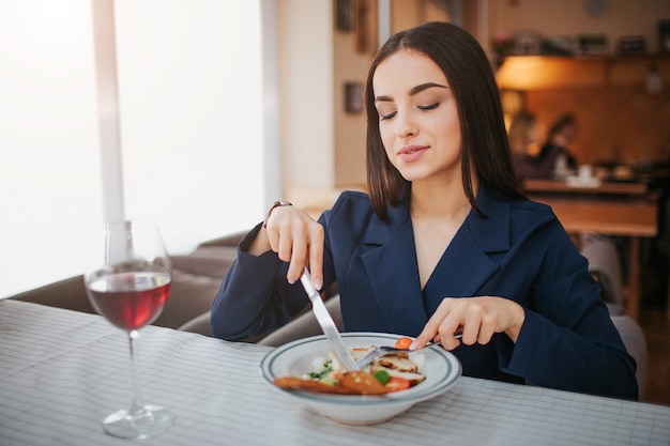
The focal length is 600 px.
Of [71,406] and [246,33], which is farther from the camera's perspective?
[246,33]

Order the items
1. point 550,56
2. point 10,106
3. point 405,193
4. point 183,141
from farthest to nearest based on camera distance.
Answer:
1. point 550,56
2. point 183,141
3. point 10,106
4. point 405,193

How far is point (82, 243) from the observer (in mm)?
2883

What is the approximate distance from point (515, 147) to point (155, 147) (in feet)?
15.8

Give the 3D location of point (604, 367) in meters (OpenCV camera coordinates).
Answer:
(0.45, 0.24, 1.01)

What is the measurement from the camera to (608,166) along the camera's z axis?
7.32 m

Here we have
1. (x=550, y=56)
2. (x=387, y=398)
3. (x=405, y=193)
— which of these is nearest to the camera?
(x=387, y=398)

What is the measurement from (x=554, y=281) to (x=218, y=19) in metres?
3.61

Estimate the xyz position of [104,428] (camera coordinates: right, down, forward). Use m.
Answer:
(-0.27, 0.24, 0.71)

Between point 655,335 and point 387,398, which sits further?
point 655,335

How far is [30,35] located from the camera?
2590 millimetres

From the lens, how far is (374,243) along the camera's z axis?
129 centimetres

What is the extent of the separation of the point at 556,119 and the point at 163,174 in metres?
5.89

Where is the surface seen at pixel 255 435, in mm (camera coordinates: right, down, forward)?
(-93, 247, 696)

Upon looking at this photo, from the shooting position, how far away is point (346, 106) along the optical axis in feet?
14.5

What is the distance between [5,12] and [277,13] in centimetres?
219

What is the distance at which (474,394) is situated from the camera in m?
0.81

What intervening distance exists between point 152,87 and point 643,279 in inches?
153

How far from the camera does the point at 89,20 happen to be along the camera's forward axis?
2.87 meters

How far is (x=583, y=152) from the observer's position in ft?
26.0

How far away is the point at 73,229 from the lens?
2867 millimetres

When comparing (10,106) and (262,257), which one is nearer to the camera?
(262,257)

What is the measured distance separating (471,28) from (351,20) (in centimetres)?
413
